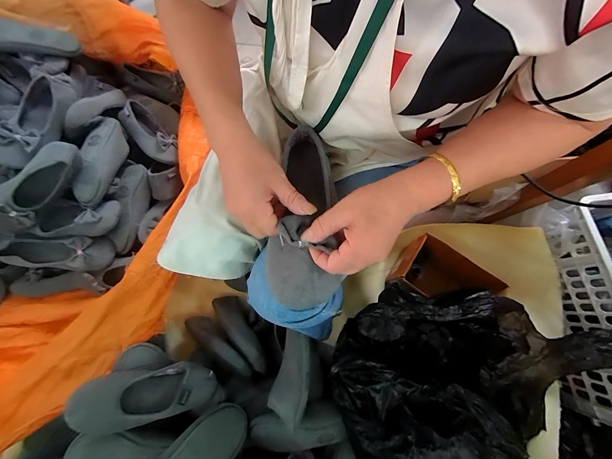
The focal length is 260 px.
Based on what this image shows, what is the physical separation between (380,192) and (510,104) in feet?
0.552

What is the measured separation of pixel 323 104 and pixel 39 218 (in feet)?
2.361

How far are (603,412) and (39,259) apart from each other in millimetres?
1318

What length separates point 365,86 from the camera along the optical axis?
0.727 ft

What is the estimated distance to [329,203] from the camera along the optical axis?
326 millimetres

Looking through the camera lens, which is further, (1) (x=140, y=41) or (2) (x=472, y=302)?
(1) (x=140, y=41)

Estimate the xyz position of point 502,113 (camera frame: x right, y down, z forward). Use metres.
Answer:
(0.200, -0.118, 0.266)

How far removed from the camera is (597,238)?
1.784 feet

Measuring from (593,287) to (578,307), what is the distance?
65 mm

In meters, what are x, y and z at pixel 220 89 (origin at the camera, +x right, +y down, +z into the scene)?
(-0.092, -0.152, 0.282)

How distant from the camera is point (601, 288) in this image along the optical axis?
552 millimetres

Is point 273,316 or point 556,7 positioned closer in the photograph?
point 556,7

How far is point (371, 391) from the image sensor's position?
51.8cm

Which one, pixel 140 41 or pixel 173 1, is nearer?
pixel 173 1

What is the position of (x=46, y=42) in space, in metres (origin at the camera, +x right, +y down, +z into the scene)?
(-0.710, -0.511, 0.713)

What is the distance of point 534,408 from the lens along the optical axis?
0.520m

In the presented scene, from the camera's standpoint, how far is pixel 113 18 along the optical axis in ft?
2.433

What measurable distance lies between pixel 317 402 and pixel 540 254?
681 millimetres

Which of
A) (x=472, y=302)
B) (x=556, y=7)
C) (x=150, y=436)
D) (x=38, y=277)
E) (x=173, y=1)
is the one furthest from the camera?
(x=38, y=277)

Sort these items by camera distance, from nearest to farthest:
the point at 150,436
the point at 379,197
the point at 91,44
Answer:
the point at 379,197 < the point at 150,436 < the point at 91,44

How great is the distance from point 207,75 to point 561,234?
30.31 inches

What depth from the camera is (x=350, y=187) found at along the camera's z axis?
0.390m

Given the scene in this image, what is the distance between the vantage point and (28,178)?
569 millimetres
